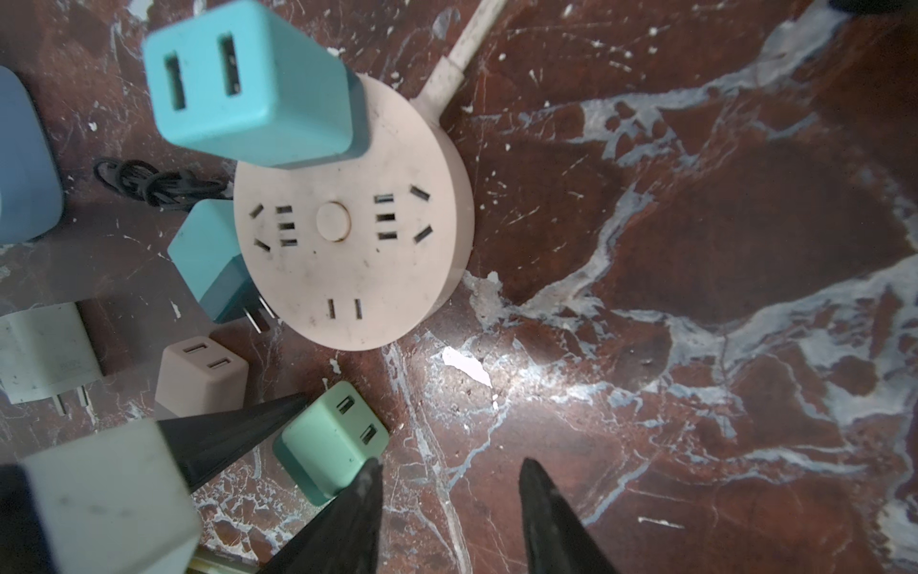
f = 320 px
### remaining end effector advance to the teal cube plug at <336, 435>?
about 45 millimetres

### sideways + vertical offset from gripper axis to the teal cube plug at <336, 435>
54 millimetres left, 39 millimetres down

